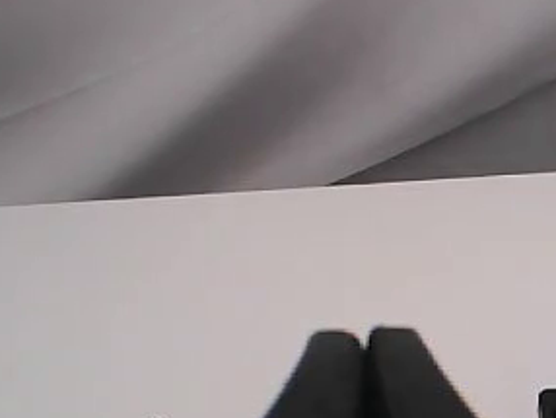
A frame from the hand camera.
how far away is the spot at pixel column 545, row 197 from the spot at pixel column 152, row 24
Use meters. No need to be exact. They're about 0.32 meters apart.
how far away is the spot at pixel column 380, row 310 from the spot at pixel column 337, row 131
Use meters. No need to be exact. They're about 0.29 meters apart.
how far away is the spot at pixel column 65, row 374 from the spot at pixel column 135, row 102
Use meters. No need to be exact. They're about 0.30 meters apart.
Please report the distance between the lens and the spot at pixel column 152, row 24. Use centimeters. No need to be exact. It's 72 centimeters away.
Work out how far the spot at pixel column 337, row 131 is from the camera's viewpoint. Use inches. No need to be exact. That's 31 inches.
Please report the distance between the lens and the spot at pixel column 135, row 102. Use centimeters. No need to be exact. 75 centimeters.
